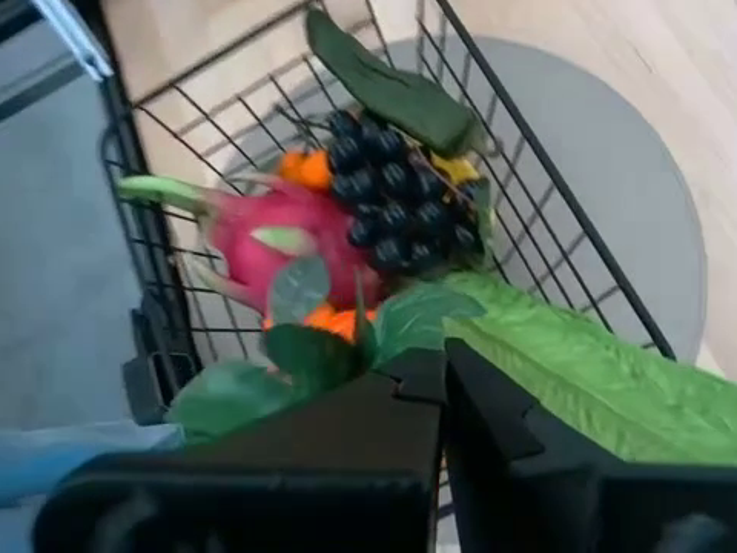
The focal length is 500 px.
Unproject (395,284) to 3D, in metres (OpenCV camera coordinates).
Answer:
(0.015, 0.005, 0.278)

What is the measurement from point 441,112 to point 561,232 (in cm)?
13.4

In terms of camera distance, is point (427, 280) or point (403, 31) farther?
point (403, 31)

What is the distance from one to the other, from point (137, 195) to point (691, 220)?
1.210ft

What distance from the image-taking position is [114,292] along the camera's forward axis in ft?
4.76

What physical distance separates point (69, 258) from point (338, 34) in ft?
5.00

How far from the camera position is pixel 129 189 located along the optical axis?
1.052 ft

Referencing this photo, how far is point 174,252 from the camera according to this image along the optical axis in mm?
421

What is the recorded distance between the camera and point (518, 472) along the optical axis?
5.8 centimetres

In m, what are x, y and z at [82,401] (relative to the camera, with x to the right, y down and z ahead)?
(-0.800, 0.350, 1.403)

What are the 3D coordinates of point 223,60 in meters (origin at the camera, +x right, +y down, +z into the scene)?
(-0.133, -0.199, 0.457)

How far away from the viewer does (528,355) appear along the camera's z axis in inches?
7.63

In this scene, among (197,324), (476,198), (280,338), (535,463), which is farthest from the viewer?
(197,324)

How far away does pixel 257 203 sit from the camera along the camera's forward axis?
31.2cm

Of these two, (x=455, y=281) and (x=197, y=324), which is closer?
(x=455, y=281)

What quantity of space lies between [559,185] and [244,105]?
0.975 feet

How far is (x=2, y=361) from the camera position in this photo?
1.51 metres

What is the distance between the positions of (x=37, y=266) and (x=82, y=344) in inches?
12.65

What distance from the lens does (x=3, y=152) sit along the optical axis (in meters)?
1.69

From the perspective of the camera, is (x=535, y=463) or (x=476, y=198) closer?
(x=535, y=463)

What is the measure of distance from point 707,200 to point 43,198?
1.81 meters

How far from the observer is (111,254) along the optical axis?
1483mm

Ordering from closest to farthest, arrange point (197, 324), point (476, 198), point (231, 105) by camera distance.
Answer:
point (476, 198)
point (197, 324)
point (231, 105)
